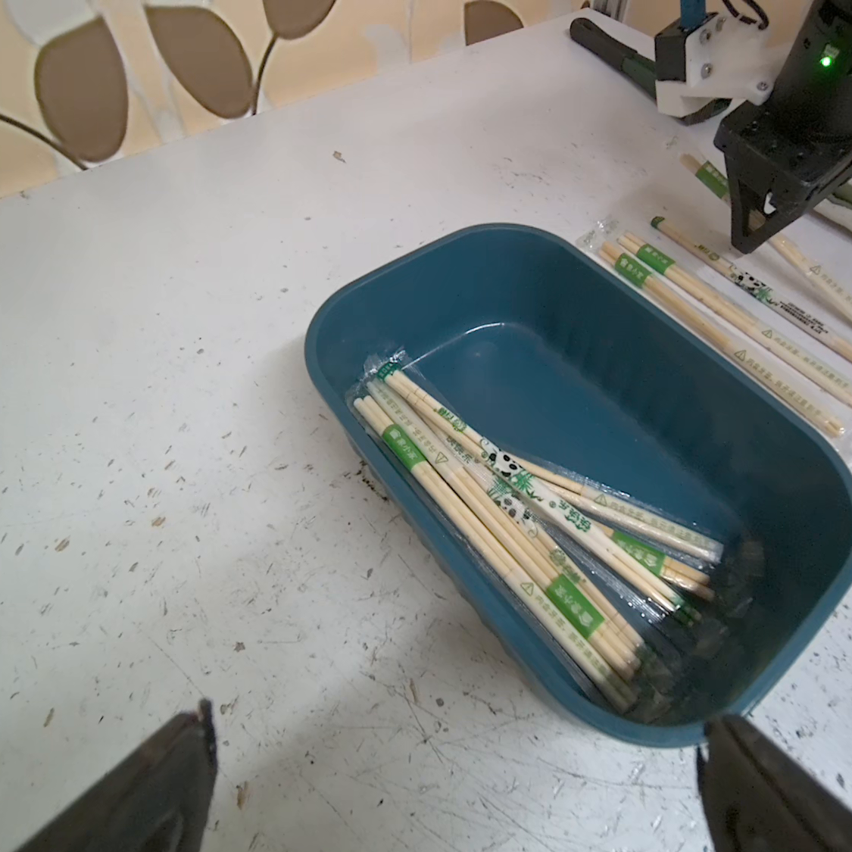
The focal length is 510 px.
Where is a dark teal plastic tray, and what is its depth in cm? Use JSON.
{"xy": [515, 319], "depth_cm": 33.7}
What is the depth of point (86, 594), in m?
0.24
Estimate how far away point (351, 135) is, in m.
0.47
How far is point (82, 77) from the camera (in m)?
0.44
